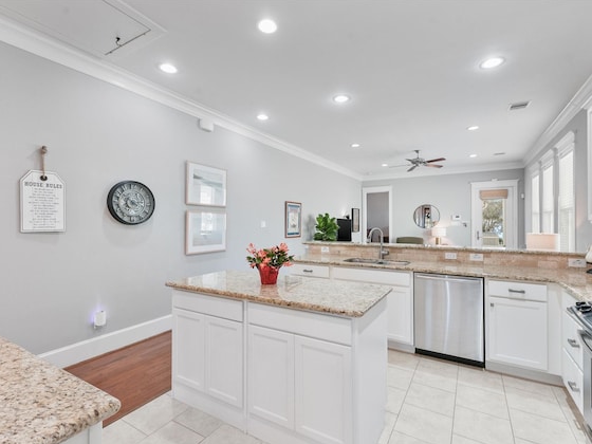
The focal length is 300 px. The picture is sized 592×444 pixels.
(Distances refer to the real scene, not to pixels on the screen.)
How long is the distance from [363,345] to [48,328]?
2629 millimetres

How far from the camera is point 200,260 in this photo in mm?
3806

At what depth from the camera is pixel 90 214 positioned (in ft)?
9.11

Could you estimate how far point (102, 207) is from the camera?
2.86 metres

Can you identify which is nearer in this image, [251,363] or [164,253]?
[251,363]

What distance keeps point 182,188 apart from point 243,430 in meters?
2.65

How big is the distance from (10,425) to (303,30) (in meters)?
2.55

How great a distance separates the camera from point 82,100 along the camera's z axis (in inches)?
107

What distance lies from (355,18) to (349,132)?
2625 millimetres

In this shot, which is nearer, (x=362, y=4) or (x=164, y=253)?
(x=362, y=4)

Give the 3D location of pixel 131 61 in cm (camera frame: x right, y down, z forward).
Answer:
(-151, -147, 277)

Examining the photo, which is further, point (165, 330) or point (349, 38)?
point (165, 330)

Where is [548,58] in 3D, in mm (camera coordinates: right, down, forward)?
(2184, -1414, 2500)

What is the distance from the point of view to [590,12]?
1.95 meters

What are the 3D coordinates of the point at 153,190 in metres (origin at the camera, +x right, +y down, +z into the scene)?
(-1.57, -0.34, 3.31)

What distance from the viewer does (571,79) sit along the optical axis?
285 centimetres

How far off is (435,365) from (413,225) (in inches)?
225

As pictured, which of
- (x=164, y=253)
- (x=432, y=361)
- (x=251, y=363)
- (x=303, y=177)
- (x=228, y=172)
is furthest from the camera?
(x=303, y=177)

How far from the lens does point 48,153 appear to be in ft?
8.25

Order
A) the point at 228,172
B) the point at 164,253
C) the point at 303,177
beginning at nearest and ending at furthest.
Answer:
the point at 164,253
the point at 228,172
the point at 303,177

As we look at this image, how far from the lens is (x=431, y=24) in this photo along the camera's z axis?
2.14 metres

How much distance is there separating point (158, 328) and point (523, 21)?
4307 mm

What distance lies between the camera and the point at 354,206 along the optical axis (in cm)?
827
